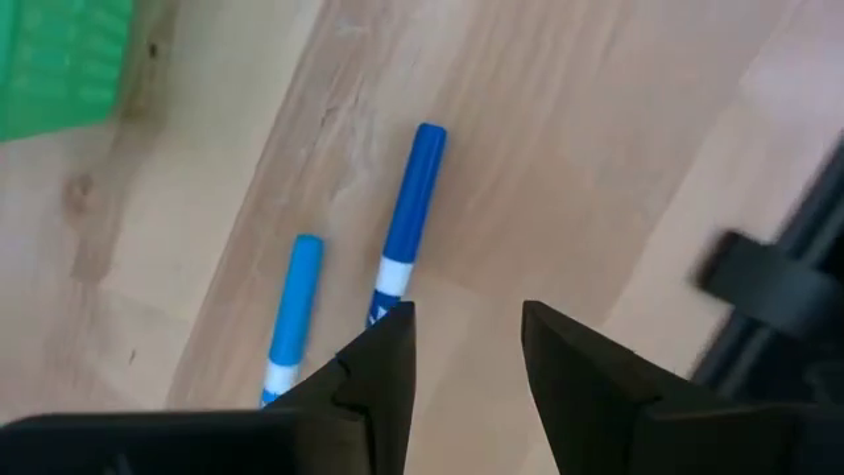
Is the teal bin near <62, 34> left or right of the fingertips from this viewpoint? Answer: left
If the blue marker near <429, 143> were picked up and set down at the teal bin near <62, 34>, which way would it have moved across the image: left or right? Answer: left
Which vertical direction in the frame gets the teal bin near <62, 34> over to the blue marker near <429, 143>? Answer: down
